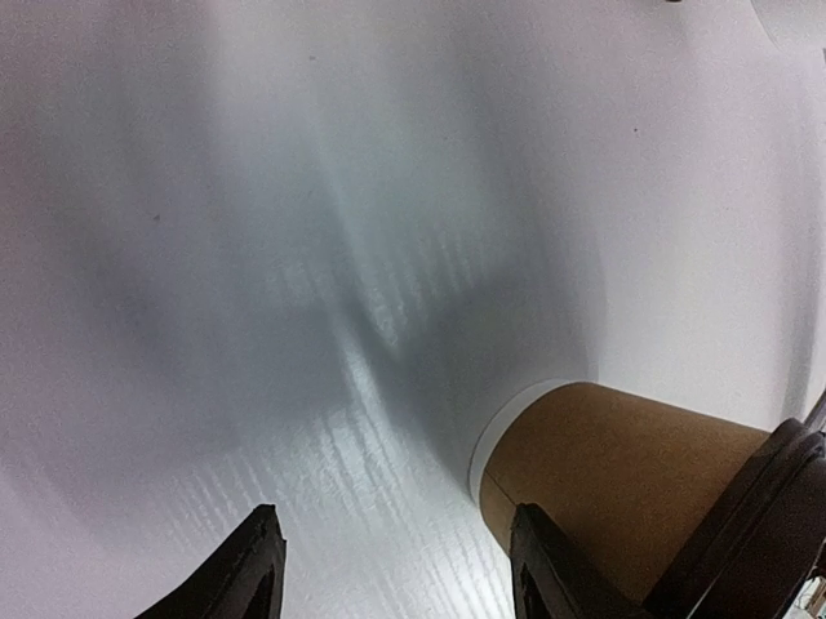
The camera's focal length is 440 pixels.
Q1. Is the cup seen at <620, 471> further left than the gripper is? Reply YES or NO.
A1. NO

